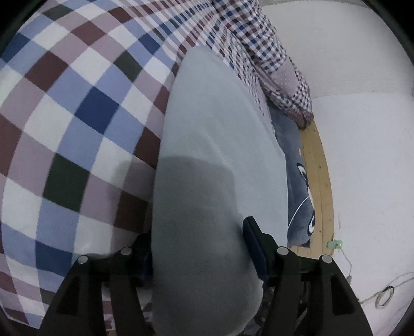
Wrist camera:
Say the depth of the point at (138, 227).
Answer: 96mm
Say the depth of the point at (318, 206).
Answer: 940mm
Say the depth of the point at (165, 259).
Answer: 82mm
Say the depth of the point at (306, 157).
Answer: 1090mm
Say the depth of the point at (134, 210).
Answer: 96mm
